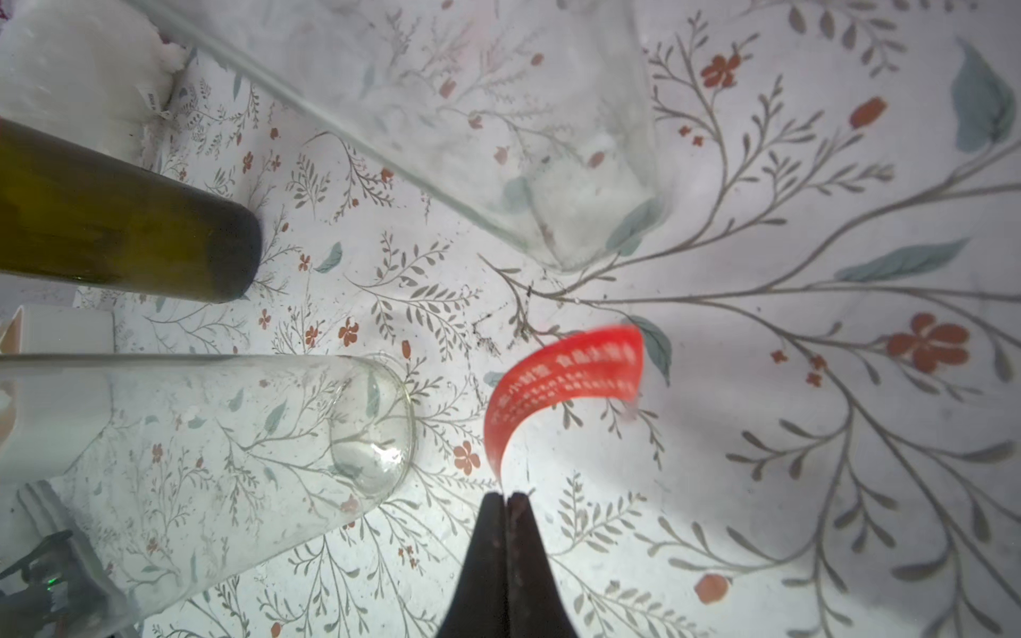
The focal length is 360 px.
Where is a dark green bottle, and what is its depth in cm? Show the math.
Pixel: (104, 224)
Edge pixels: (111, 287), (134, 166)
Apparent span = √((134 - 111)² + (287 - 166)²) = 123 px
Actual span ≈ 7.3 cm
Depth = focal length · actual span / apparent span = 360 · 7.3 / 123 = 21.4 cm
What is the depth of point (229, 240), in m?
0.263
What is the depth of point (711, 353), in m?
0.128
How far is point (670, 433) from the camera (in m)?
0.131
